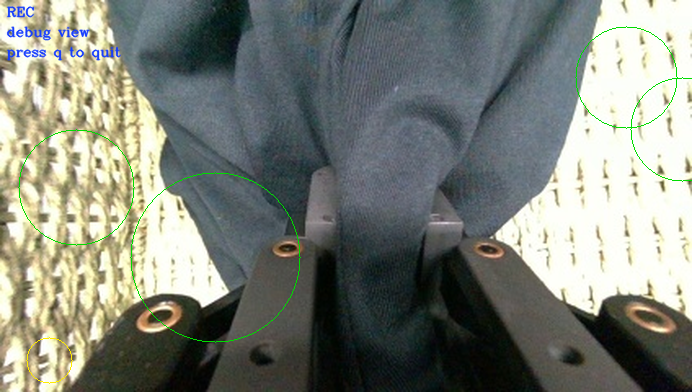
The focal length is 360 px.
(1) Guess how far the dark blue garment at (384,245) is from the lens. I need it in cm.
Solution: Its depth is about 8.1 centimetres.
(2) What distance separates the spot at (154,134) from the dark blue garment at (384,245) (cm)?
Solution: That's roughly 12.9 centimetres.
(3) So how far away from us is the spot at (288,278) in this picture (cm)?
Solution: 6.8 centimetres or so.
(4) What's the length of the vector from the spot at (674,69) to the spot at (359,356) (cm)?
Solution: Roughly 16.9 centimetres.
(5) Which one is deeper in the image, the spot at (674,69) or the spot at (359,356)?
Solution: The farther one is the spot at (674,69).
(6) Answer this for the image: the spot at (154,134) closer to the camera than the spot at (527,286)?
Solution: No
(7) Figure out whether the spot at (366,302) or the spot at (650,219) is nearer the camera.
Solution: Should be the spot at (366,302).
